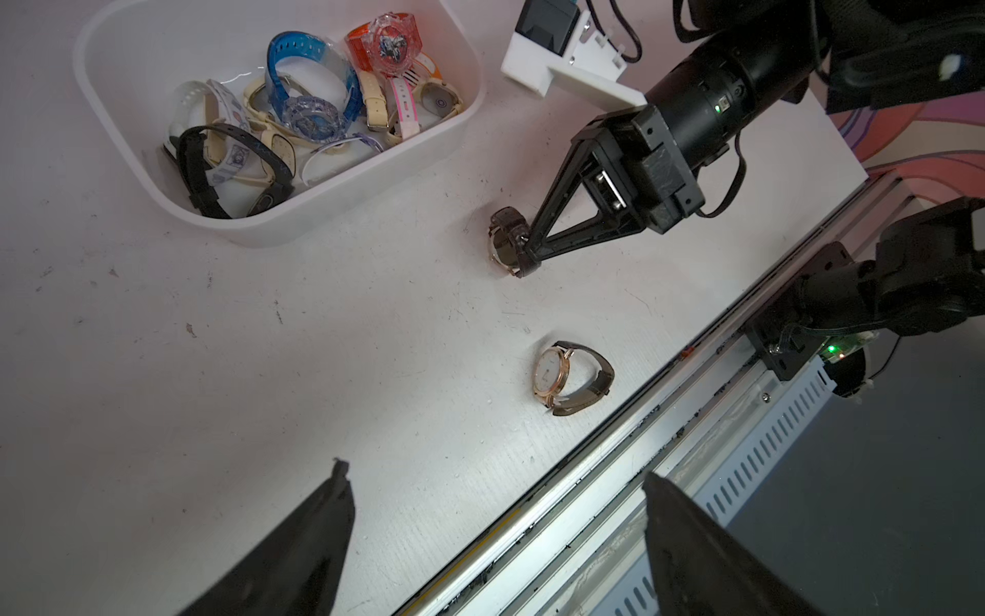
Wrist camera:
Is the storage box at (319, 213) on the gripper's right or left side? left
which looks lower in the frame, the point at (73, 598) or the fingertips the point at (73, 598)
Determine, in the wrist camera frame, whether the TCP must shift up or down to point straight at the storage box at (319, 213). up
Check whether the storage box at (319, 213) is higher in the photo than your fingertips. yes
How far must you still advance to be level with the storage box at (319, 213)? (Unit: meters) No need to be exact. 0.20 m
